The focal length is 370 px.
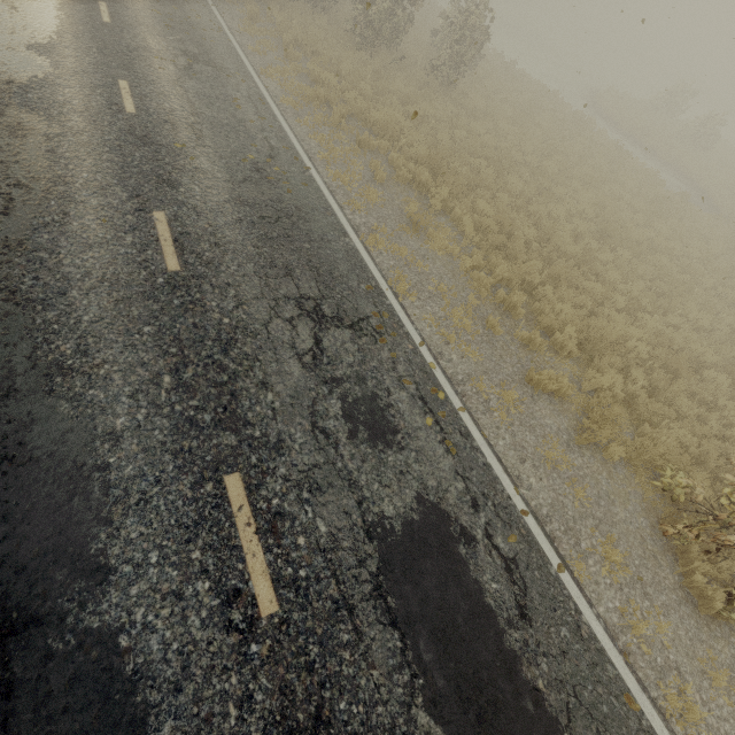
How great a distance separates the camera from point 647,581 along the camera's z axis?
543 cm

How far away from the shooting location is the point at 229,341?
5.35m

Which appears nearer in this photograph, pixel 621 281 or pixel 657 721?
pixel 657 721

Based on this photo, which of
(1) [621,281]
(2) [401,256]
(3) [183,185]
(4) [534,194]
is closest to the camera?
(3) [183,185]

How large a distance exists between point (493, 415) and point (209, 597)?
16.0 ft

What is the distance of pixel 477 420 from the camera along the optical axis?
617 cm

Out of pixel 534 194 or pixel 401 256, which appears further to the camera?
pixel 534 194

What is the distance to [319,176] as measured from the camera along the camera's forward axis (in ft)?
29.7

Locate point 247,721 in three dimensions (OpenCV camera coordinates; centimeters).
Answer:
(-104, 307, 319)

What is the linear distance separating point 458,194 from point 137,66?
29.3 ft

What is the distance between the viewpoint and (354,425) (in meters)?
5.19

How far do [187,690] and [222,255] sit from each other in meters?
5.74

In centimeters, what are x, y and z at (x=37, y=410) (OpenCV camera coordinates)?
(-371, 48, 412)

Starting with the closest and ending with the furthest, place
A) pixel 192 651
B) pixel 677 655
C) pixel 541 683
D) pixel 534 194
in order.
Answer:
pixel 192 651 < pixel 541 683 < pixel 677 655 < pixel 534 194

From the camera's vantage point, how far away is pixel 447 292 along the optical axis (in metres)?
8.07

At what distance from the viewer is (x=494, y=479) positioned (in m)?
5.46

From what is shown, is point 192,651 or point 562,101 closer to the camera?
point 192,651

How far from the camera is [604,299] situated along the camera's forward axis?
9.53m

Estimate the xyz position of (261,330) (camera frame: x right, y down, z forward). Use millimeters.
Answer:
(-1633, -574, 5648)

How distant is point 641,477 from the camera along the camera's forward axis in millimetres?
6559

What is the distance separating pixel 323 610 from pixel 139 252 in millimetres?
5729

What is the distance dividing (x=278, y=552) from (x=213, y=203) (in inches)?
248

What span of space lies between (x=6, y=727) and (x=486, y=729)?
413 cm
